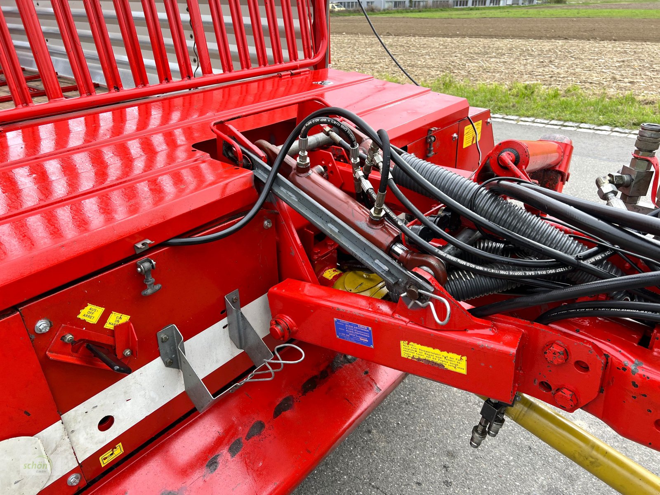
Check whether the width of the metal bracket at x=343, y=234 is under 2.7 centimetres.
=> No.
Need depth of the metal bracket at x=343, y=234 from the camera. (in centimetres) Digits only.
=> 159.5
